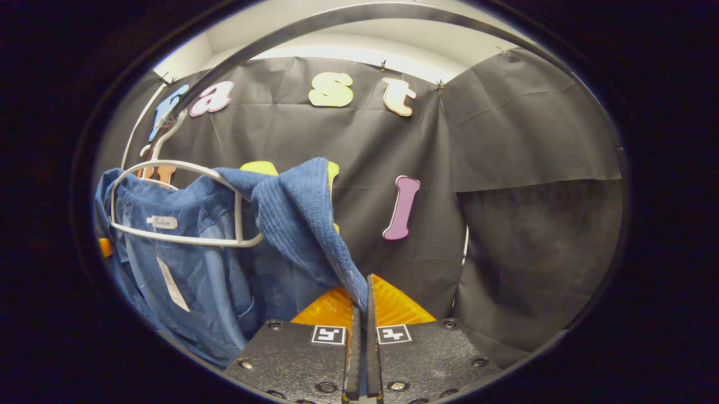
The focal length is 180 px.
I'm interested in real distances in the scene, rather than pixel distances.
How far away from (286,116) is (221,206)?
0.570 metres

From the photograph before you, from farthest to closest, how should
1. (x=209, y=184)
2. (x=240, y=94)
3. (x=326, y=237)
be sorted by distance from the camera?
(x=240, y=94), (x=209, y=184), (x=326, y=237)

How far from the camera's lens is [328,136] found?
591 mm

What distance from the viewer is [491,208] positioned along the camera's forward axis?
57.7 cm

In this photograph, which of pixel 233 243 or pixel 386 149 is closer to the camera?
pixel 233 243

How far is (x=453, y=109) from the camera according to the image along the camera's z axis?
714 millimetres

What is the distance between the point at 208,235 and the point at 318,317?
134 millimetres

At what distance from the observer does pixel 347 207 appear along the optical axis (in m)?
0.612

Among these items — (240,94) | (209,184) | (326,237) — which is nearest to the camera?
(326,237)

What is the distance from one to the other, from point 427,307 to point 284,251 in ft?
2.907

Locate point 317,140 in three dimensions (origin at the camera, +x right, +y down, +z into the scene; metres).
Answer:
(-0.149, -0.262, 0.578)

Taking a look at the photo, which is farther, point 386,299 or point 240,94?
point 240,94

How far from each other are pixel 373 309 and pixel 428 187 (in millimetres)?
712

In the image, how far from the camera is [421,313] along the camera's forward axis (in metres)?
0.078

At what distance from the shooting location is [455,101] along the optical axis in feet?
2.265

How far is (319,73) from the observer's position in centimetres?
58.4

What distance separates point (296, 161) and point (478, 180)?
0.686 metres

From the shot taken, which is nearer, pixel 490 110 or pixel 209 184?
pixel 209 184

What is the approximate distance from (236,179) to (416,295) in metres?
0.833

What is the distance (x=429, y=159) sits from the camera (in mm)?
734

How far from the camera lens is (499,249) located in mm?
547

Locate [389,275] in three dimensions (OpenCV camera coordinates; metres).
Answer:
(0.117, 0.311, 0.670)

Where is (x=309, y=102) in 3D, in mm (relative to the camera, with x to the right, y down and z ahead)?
(-198, -460, 569)
